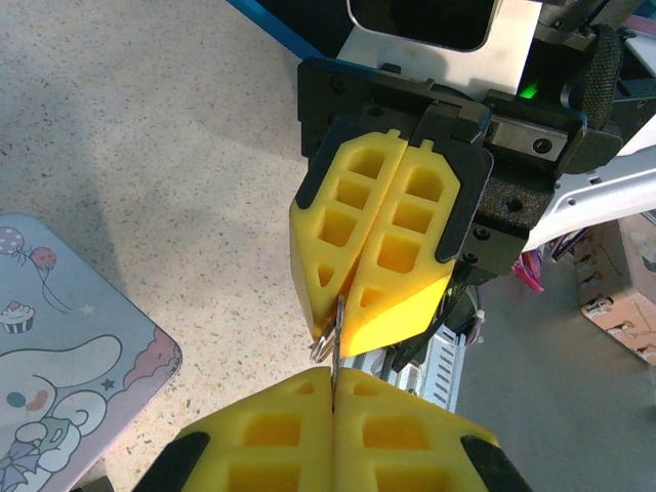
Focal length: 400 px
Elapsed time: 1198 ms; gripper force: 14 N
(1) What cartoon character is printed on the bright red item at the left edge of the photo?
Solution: The item is pale blue and lilac, with a white, long-eared character.
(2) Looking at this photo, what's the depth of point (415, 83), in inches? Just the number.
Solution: 5.5
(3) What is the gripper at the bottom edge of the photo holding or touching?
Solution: A thin metal object.
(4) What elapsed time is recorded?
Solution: The recorded elapsed time is 1198 ms.
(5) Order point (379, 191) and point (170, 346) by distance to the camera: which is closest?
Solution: point (379, 191)
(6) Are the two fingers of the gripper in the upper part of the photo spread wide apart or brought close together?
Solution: The two fingers are brought close together.
